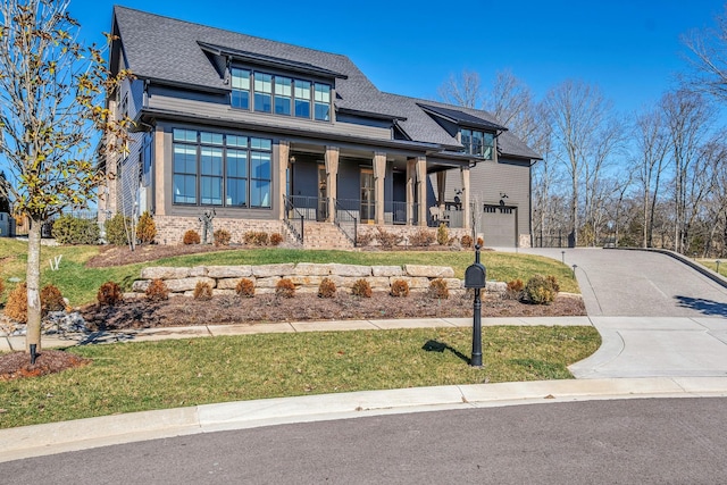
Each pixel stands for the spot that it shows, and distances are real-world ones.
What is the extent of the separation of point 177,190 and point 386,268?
32.1ft

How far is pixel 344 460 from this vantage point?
441 cm

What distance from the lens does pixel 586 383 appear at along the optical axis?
22.9 feet

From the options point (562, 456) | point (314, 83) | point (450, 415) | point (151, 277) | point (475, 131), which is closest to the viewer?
point (562, 456)

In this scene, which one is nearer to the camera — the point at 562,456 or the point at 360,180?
the point at 562,456

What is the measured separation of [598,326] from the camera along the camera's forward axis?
36.0 feet

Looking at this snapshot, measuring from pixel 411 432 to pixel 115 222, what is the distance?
55.7 ft

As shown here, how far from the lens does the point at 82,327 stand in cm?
934

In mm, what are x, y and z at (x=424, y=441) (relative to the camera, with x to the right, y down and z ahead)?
(562, 1839, 4863)

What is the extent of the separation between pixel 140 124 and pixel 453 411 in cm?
1788

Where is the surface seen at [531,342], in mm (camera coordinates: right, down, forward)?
(2884, 1720, 9047)

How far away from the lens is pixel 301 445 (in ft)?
15.5

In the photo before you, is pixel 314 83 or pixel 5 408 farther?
pixel 314 83

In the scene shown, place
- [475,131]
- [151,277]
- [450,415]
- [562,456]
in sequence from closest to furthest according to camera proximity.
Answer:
[562,456] < [450,415] < [151,277] < [475,131]

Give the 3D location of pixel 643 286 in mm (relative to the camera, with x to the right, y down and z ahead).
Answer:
(8269, 1308, 15523)

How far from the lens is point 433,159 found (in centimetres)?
2638

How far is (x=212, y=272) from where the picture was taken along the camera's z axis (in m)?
12.4

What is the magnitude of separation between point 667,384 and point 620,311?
624cm

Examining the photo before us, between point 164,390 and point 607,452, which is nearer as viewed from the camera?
point 607,452

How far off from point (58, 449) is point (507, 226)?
100 ft

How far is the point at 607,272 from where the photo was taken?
17.8 metres

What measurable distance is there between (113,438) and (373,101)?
23989 mm

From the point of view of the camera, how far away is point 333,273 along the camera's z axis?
1345 centimetres
